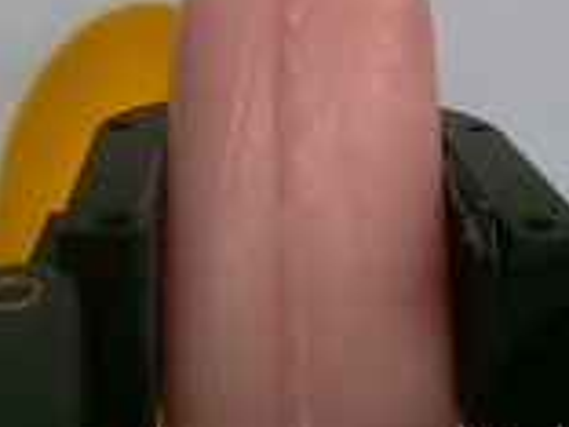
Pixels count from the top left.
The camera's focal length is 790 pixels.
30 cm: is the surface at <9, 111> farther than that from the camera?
No.

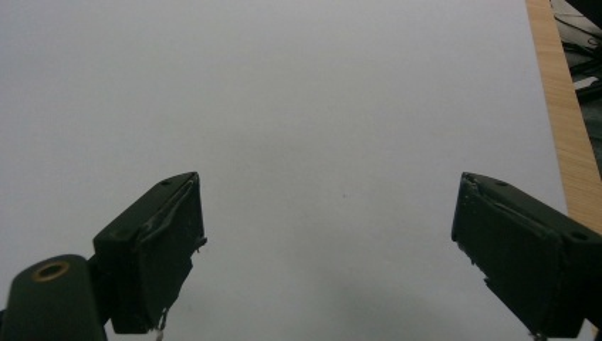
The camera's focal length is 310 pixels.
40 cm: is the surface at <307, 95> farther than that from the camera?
No.

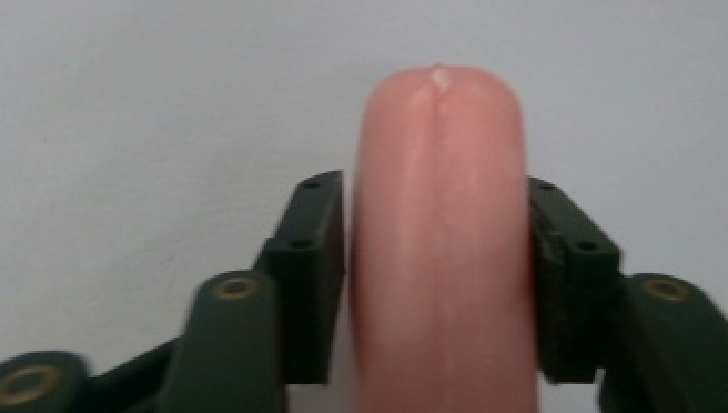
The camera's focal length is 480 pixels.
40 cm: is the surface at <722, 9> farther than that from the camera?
No.

